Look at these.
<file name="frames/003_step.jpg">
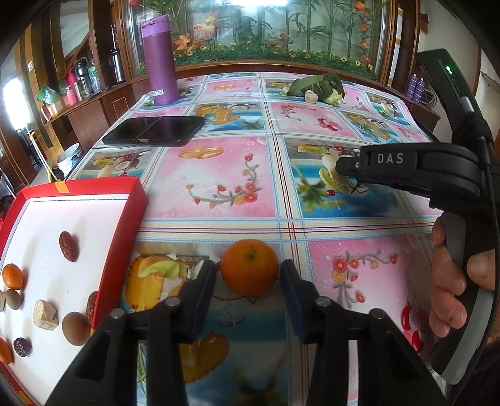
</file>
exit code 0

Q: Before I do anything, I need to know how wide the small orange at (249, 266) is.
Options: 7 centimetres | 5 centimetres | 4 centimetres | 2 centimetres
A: 4 centimetres
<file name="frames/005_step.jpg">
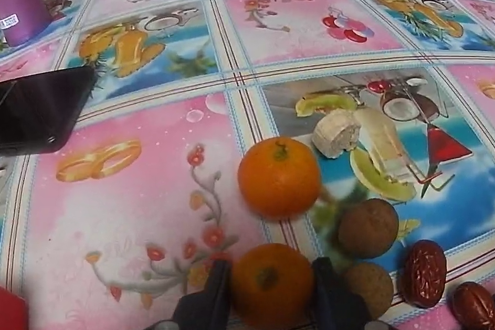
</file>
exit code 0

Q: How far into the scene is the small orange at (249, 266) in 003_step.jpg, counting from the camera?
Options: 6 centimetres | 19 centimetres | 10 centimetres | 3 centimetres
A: 10 centimetres
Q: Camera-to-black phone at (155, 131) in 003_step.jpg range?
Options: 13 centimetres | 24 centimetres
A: 24 centimetres
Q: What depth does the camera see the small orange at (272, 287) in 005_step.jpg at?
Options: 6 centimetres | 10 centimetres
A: 10 centimetres
